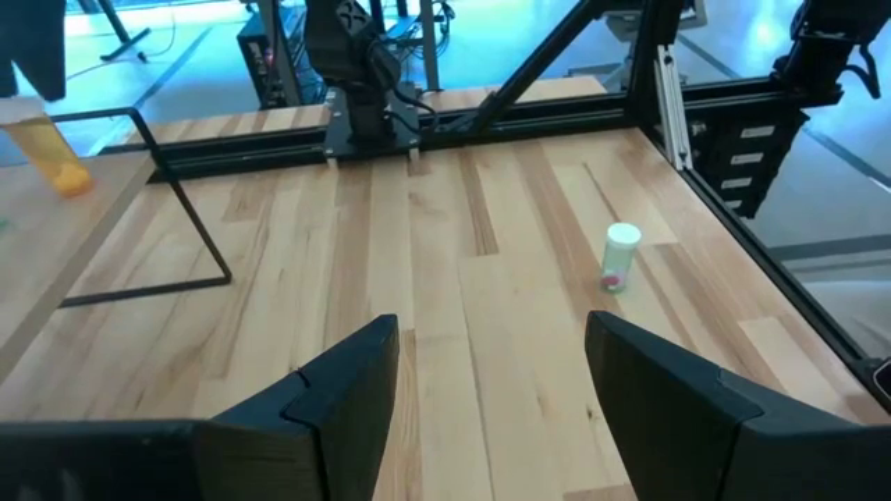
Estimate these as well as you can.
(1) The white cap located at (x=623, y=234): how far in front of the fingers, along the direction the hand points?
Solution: 10.1 inches.
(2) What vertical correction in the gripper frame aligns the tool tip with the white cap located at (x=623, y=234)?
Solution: 2.2 inches down.
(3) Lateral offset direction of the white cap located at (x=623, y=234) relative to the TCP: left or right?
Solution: Right.
